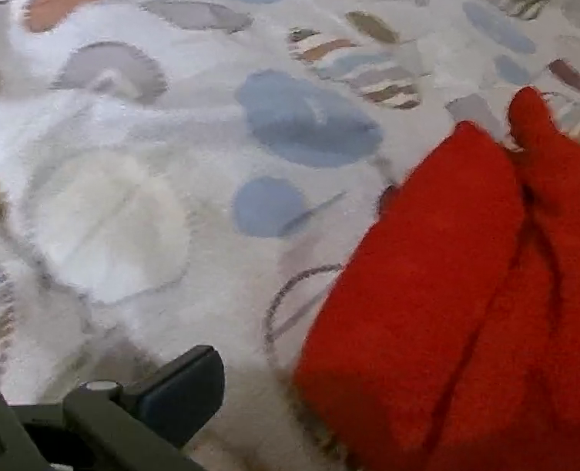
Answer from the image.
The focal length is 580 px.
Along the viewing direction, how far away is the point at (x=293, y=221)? 228 millimeters
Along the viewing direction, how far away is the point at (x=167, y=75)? 255 millimeters
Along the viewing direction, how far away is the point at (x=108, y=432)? 85 millimeters
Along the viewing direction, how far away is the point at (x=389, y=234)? 219 millimeters
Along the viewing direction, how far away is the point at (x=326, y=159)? 249 millimeters
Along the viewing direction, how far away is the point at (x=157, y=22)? 273 millimeters
